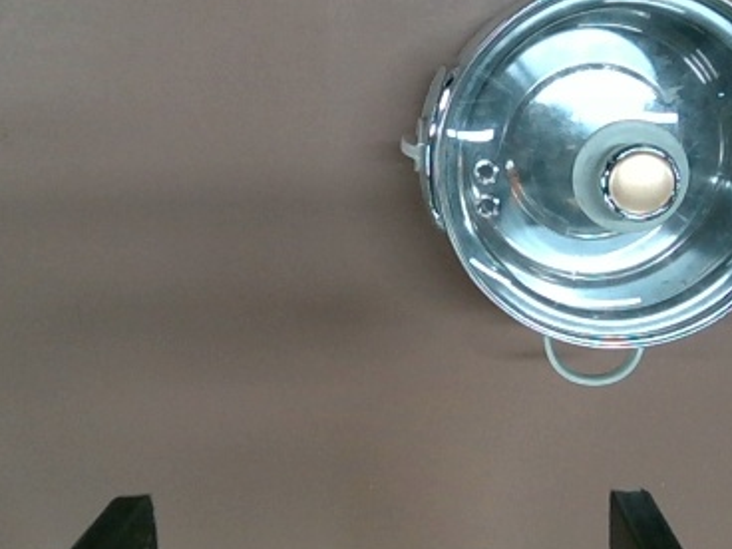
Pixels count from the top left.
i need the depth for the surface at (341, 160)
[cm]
About 62.7 centimetres from the camera.
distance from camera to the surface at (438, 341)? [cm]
Its depth is about 66.0 centimetres.
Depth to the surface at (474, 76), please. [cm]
It's 50.2 centimetres away.
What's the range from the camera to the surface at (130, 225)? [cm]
Close to 66.1 centimetres.
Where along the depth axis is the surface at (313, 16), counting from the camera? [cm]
The surface at (313, 16) sits about 59.9 centimetres away.
